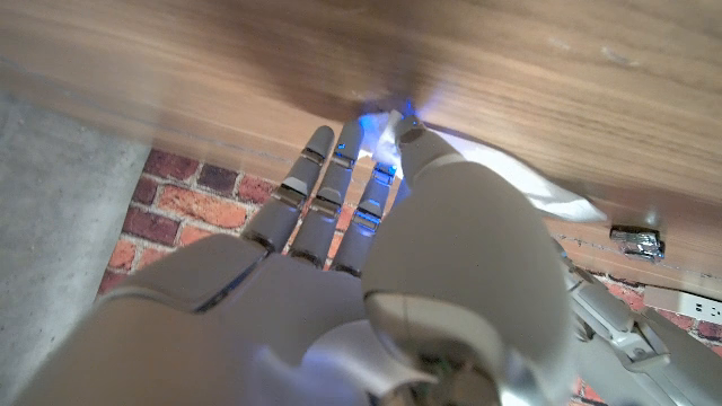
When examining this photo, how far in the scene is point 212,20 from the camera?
110 millimetres

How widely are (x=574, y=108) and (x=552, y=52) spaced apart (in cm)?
3.5

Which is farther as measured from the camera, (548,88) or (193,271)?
(548,88)

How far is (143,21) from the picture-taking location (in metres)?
0.124

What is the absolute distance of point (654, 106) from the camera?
0.091 metres

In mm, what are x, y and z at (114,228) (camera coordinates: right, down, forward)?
(-573, 35, 571)

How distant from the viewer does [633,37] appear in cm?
7.0

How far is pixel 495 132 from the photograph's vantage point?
13.6 cm

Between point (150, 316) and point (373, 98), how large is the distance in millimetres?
123

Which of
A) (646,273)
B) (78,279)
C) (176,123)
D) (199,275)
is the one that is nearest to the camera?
(199,275)

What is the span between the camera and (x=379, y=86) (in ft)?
0.401

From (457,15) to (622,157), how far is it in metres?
0.117

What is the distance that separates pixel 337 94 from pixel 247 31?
49 mm

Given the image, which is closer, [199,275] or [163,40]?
[199,275]

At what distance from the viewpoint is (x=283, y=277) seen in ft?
0.216

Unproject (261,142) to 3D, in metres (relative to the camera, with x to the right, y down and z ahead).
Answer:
(-0.117, -0.072, 0.281)

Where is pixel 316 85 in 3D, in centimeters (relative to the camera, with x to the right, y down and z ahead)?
(-2.7, -6.4, 13.7)

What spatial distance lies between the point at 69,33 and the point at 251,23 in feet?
0.485

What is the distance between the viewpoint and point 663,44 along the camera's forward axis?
0.070 m

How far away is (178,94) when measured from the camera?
205 millimetres

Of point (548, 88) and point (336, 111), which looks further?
point (336, 111)

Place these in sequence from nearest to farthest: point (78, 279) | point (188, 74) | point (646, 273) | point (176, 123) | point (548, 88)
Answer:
point (548, 88) → point (188, 74) → point (176, 123) → point (646, 273) → point (78, 279)

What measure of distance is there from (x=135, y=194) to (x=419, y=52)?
2.407ft
